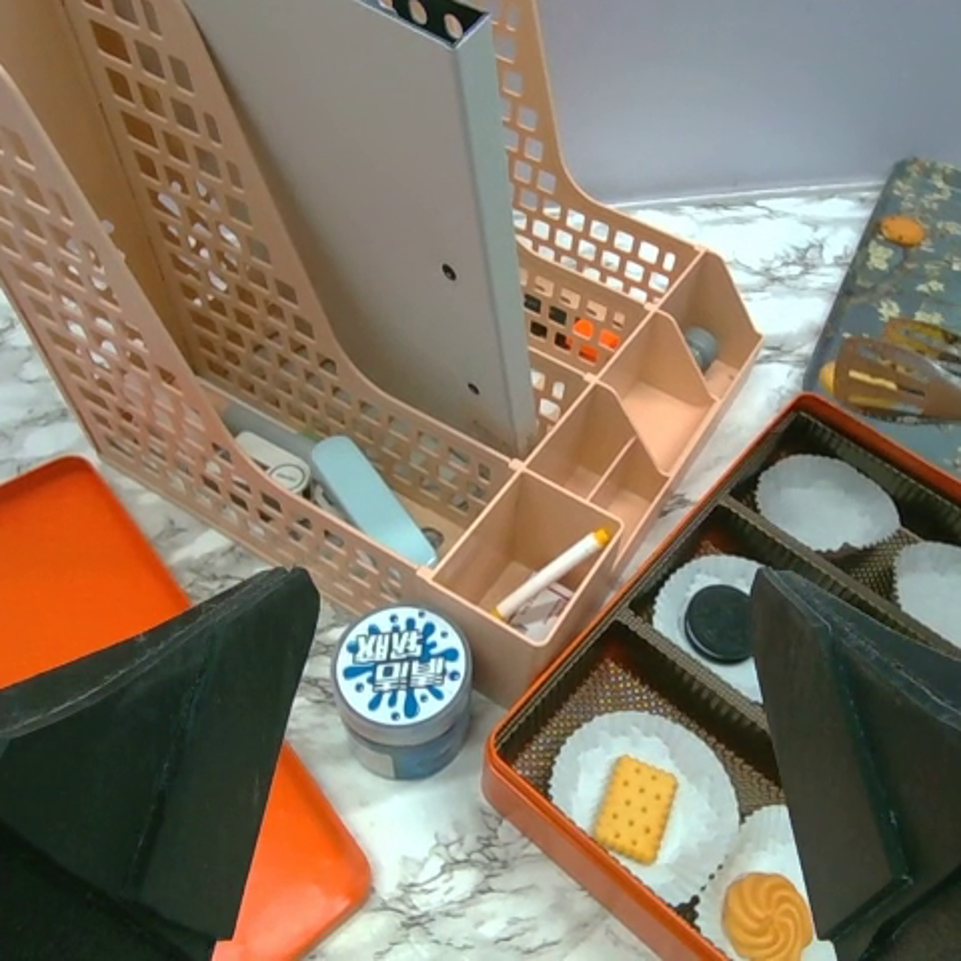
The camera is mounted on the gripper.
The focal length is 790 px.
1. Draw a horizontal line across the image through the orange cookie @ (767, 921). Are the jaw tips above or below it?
Above
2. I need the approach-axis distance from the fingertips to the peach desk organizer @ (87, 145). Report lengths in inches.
11.8 inches
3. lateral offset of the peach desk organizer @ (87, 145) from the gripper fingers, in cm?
23.0 centimeters left
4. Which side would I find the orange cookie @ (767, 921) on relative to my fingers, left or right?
Right
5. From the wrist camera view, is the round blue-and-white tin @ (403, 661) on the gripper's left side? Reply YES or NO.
YES
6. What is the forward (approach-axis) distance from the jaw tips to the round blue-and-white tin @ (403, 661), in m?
0.091 meters
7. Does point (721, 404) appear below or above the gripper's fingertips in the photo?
Above
